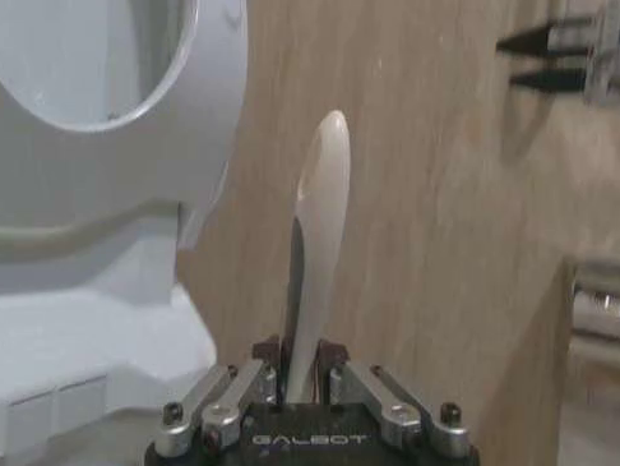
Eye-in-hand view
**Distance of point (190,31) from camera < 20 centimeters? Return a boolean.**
false

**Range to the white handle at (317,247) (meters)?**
approx. 0.202 meters

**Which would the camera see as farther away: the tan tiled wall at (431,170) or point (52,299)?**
the tan tiled wall at (431,170)

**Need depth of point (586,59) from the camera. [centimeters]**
approx. 37.8 centimeters

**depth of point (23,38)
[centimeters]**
approx. 32.5 centimeters

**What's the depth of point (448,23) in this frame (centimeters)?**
approx. 64.6 centimeters

